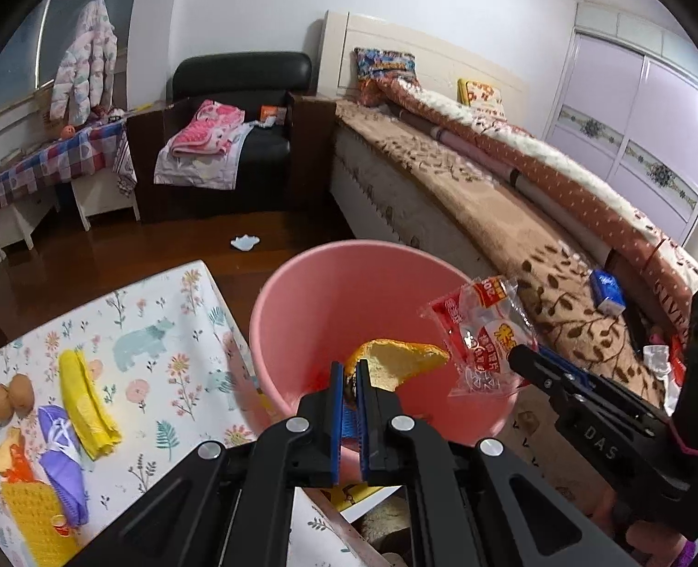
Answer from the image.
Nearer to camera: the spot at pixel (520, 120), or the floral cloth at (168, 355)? floral cloth at (168, 355)
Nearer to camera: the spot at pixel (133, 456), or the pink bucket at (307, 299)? spot at pixel (133, 456)
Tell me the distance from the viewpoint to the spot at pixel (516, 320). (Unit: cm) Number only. 16.8
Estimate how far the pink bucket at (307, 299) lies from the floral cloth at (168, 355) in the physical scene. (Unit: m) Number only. 0.140
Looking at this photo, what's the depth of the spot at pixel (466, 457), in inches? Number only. 2.6
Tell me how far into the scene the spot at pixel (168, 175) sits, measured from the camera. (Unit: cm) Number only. 93.6
